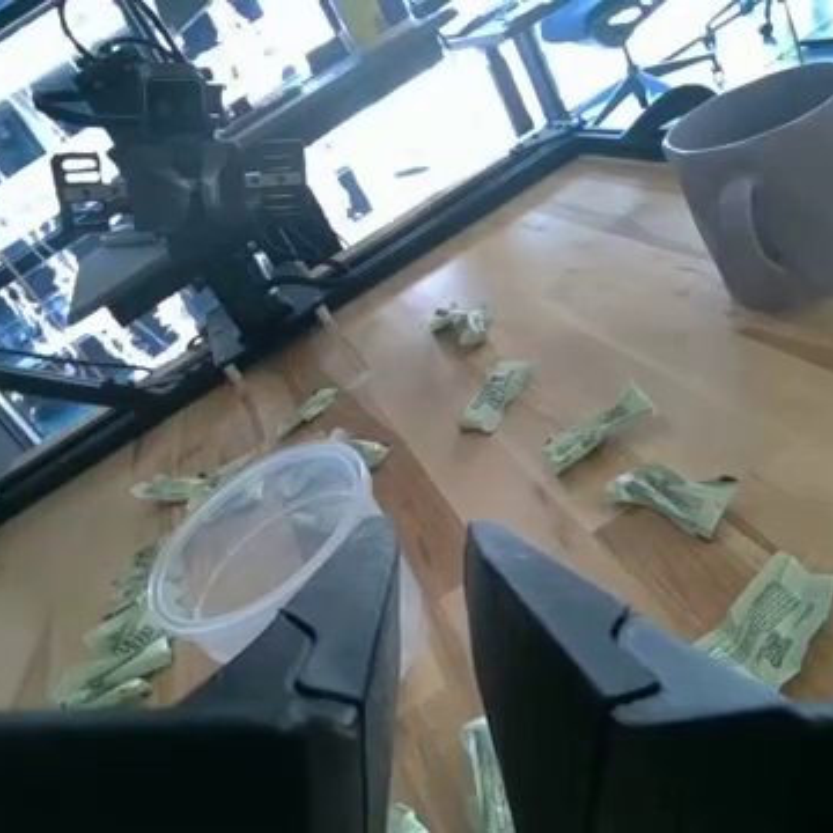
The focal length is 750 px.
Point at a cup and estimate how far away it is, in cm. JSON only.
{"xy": [764, 149], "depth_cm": 33.7}
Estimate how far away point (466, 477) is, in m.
0.41
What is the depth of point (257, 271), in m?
0.72
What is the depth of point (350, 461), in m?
0.32
